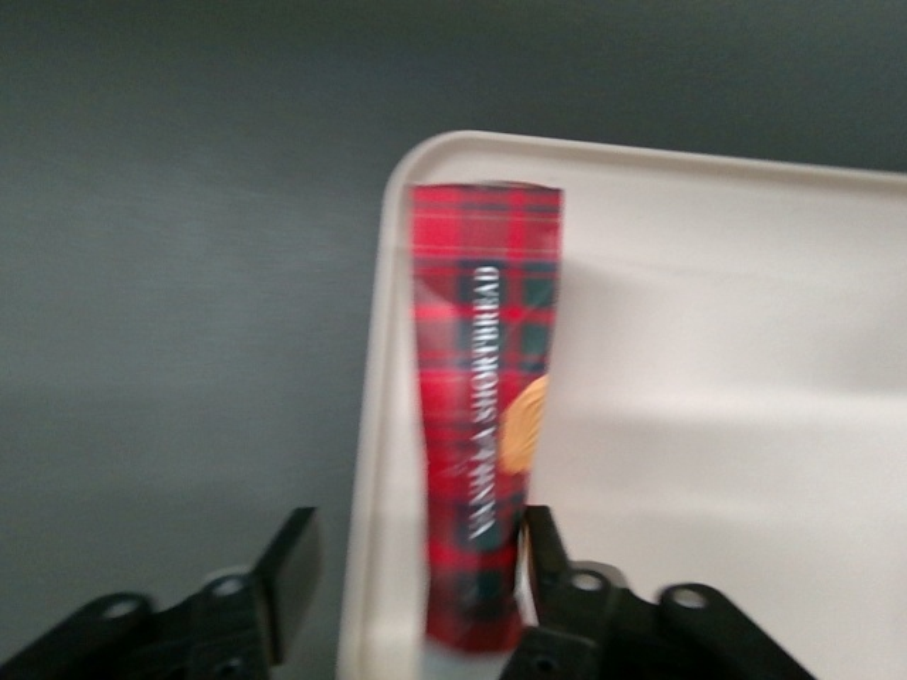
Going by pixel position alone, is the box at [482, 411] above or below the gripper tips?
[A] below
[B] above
B

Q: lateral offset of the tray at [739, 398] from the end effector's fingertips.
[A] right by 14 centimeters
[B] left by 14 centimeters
A

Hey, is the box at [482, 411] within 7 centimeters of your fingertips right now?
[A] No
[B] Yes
B

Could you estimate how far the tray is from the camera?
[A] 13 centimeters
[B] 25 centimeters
B

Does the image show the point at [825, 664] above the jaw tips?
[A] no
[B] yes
A

